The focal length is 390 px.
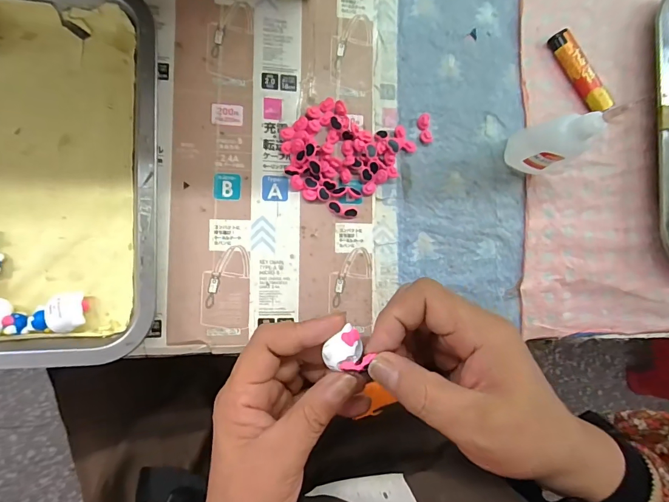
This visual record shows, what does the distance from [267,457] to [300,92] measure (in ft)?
0.847

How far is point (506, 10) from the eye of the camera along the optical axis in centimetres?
33.9

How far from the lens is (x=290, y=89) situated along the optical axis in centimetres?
30.7

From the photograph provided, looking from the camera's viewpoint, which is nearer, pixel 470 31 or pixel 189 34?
pixel 189 34

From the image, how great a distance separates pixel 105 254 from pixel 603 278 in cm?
41.2

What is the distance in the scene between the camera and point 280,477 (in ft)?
0.689

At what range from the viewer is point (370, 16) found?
31.9 centimetres

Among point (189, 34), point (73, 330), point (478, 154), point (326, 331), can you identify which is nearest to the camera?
point (326, 331)

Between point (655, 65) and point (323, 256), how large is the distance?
344 mm

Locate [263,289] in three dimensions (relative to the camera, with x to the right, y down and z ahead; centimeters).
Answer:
(-5.5, 3.0, 29.6)

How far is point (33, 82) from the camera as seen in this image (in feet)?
0.900

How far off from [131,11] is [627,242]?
0.444 meters

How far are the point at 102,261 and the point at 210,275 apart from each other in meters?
0.075

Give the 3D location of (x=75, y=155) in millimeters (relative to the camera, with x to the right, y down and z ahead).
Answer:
(-186, -69, 277)

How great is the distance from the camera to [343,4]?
0.315 metres

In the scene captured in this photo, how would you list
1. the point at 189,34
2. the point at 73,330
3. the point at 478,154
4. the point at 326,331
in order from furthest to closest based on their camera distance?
the point at 478,154, the point at 189,34, the point at 73,330, the point at 326,331

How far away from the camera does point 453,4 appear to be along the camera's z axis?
329mm

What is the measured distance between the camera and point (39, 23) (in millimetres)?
274

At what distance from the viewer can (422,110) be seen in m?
0.325

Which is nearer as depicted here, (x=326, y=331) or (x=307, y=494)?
(x=326, y=331)

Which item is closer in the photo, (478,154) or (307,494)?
(307,494)

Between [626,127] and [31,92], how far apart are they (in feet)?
1.612

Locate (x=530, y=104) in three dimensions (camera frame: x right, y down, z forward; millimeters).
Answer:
(172, -129, 340)
